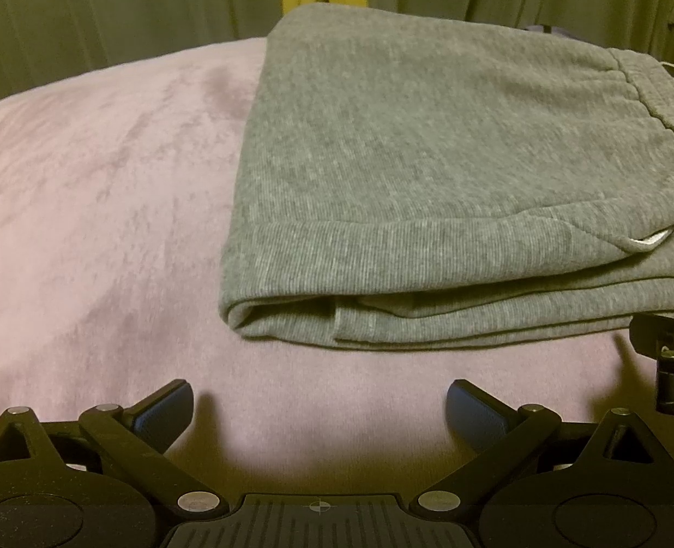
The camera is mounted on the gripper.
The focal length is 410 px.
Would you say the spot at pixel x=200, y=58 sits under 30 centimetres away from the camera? no
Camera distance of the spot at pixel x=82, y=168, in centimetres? roughly 27 centimetres
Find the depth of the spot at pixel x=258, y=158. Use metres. roughly 0.20 metres
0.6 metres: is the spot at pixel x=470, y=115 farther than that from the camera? no
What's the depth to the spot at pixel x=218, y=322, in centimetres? roughly 19 centimetres
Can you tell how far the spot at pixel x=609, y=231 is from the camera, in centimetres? roughly 15 centimetres
